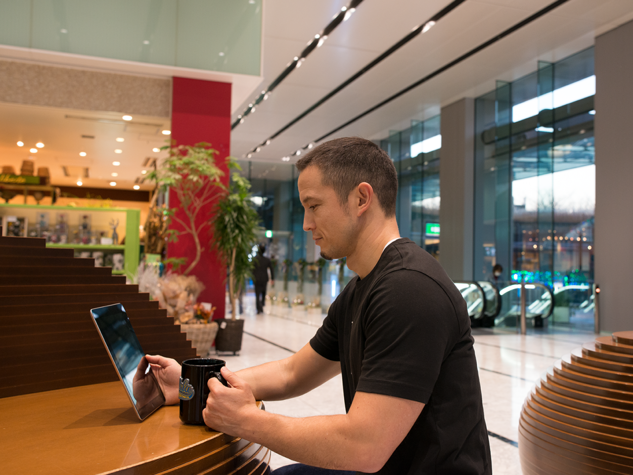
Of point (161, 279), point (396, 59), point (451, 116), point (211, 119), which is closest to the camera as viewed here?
point (161, 279)

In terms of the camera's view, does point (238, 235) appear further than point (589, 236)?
No

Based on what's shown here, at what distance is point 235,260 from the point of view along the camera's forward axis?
647 cm

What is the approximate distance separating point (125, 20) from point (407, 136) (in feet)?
31.1

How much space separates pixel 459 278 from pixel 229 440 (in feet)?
34.9

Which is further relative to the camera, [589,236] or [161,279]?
[589,236]

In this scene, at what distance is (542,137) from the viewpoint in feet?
32.5

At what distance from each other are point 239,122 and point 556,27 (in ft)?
24.6

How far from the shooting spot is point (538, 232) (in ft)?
33.0

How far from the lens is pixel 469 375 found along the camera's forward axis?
112cm

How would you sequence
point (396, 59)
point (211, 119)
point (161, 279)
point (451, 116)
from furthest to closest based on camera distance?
point (451, 116) → point (396, 59) → point (211, 119) → point (161, 279)

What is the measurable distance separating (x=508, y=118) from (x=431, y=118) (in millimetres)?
2762

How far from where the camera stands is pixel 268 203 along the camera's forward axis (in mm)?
19906

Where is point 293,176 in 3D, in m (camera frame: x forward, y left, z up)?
(19.66, 0.86, 2.29)

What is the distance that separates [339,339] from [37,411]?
0.72 meters

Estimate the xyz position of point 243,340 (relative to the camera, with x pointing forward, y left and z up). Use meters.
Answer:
(7.73, 1.08, -1.52)

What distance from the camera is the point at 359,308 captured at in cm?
117

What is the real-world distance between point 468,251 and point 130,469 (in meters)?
10.9

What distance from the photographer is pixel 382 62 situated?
9133 millimetres

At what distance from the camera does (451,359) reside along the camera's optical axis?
1.09m

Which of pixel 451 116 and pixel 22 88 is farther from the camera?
pixel 451 116

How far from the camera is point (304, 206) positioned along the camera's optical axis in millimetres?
1292

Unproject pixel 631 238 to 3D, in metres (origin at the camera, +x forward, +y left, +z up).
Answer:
(7.46, -4.49, -0.01)
